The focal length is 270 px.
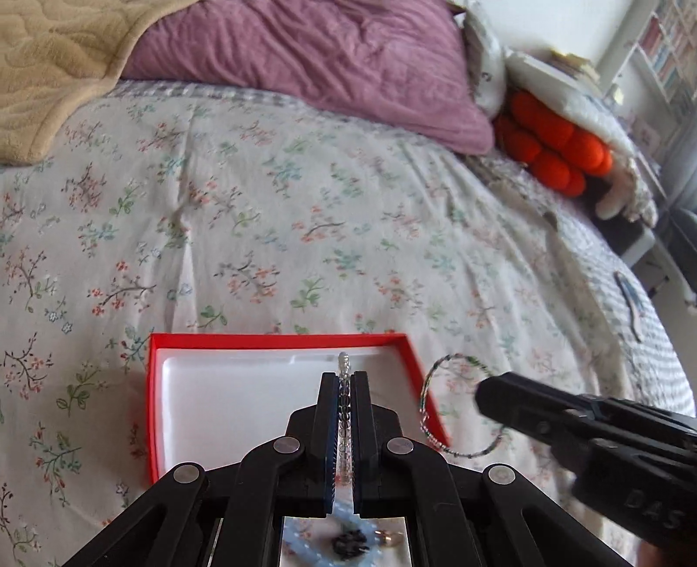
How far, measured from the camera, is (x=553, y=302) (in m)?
0.432

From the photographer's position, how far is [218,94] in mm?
390

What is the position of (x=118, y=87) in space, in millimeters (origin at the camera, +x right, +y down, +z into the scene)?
(-391, -347, 347)

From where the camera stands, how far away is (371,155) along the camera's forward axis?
1.396 feet

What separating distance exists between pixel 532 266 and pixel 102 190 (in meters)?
0.604

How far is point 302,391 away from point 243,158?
265 millimetres

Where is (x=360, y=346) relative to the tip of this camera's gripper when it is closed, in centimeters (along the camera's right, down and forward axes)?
(0.9, 0.3, 9.8)

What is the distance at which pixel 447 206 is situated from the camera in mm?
441

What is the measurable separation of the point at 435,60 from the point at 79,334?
79.4 centimetres

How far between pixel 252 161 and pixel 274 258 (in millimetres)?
128

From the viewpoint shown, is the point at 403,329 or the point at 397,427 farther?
the point at 403,329

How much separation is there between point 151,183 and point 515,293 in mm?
478

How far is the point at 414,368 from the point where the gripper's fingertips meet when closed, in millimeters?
109

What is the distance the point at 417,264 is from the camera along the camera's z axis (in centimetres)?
36.7

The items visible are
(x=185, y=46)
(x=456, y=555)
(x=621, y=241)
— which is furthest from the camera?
(x=621, y=241)

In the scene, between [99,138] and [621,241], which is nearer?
[99,138]

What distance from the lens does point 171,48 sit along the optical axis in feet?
1.176

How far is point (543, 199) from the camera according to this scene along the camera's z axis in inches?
24.04

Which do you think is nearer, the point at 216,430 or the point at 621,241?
the point at 216,430

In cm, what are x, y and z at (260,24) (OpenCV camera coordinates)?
(-16.1, -48.6, 40.8)

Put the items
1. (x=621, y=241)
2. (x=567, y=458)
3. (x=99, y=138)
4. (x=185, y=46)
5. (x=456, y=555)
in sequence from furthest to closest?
(x=621, y=241) → (x=185, y=46) → (x=99, y=138) → (x=567, y=458) → (x=456, y=555)

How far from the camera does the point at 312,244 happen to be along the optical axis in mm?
327

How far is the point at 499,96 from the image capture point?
669 mm

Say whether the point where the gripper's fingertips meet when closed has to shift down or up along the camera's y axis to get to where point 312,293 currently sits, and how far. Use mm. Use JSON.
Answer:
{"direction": "up", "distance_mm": 35}

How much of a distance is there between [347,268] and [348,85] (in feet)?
1.323

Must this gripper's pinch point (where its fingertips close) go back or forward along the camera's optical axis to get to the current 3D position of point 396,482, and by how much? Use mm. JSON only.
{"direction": "back", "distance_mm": 63}

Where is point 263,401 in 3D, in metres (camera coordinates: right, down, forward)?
(-0.053, 0.067, 0.186)
